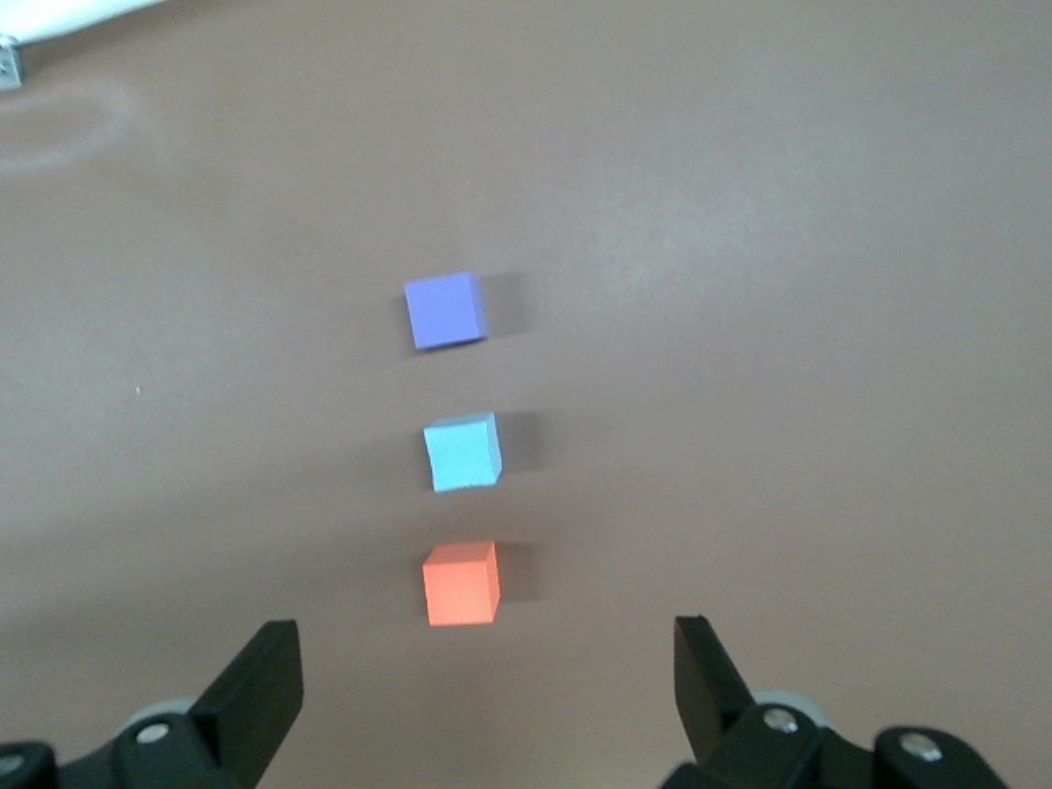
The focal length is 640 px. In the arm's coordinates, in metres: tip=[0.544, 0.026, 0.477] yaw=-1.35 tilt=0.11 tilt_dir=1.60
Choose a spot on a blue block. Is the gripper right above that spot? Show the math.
Blue block: pixel (462, 444)
Going straight down, the gripper lands at: (564, 410)
Error right in the picture ≈ -0.091 m
Error up in the picture ≈ -0.024 m
Picture right, in the arm's axes = (cos(yaw), sin(yaw)) = (cos(-1.35), sin(-1.35)) = (0.219, -0.976)
Picture up, in the arm's axes = (-sin(yaw), cos(yaw)) = (0.976, 0.219)
Move = error right × picture right + error up × picture up = -0.091 × (0.219, -0.976) + (-0.024) × (0.976, 0.219) = (-0.043, 0.084) m
Goal = tip + move = (0.544, 0.026) + (-0.043, 0.084) = (0.501, 0.110) m
Length of the move = √((-0.043)² + 0.084²) = 0.094 m
Lined up (within 0.02 m)? 0.094 ≥ 0.02, so no
